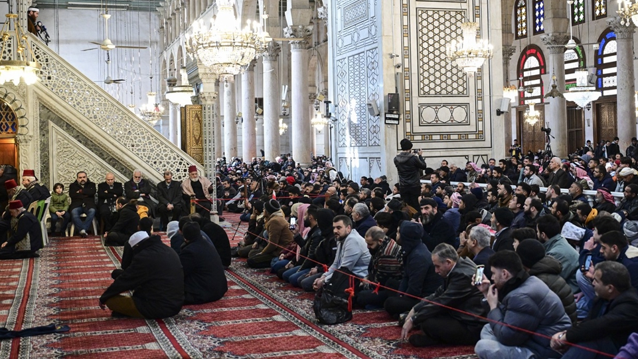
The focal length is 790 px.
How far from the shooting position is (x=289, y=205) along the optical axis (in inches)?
394

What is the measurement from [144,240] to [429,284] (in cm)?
183

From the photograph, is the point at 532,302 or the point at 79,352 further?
the point at 79,352

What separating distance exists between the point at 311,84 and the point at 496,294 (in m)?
24.1

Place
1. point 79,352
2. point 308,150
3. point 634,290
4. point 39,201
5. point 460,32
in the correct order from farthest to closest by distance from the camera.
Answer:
point 308,150
point 460,32
point 39,201
point 79,352
point 634,290

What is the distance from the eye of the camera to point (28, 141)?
34.5 feet

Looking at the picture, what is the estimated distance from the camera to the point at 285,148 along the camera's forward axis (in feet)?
96.7

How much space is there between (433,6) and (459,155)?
2228 mm

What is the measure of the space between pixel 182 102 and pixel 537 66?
11.5m

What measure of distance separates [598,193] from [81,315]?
4.43 m

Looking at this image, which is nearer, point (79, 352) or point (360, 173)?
point (79, 352)

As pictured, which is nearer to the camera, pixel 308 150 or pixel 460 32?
pixel 460 32

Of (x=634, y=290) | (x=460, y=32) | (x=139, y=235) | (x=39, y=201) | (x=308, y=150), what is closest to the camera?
(x=634, y=290)

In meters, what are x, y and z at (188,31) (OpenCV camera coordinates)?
(-4.04, -4.57, 24.40)

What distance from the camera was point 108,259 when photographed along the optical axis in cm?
809

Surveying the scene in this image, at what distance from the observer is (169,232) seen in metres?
6.24

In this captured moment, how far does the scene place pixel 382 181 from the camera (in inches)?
412

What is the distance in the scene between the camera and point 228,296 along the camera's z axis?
5861 mm

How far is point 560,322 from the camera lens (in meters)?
3.45

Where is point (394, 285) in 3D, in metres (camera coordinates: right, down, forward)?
(0.49, 0.68, 5.07)

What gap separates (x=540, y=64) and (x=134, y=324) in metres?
18.5

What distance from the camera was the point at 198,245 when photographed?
5537 mm

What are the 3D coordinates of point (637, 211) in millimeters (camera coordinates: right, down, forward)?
(2619, 265, 6433)
